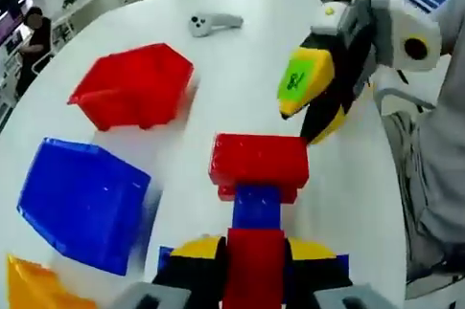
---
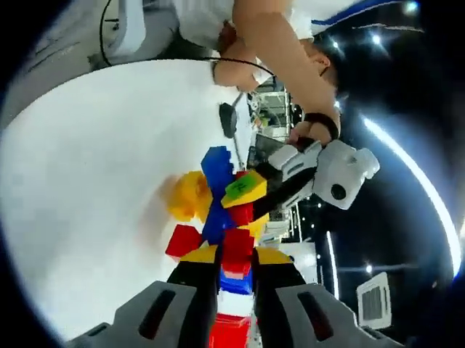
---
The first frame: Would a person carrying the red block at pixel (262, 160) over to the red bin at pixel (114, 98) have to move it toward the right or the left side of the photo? left
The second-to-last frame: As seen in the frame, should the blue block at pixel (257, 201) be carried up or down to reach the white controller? up
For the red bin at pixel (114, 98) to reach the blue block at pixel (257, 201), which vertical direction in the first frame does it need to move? down
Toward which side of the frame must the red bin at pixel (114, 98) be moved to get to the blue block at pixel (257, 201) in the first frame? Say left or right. right
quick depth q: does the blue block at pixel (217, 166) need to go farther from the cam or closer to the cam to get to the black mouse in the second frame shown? farther
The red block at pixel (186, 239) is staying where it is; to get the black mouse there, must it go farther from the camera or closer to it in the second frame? closer
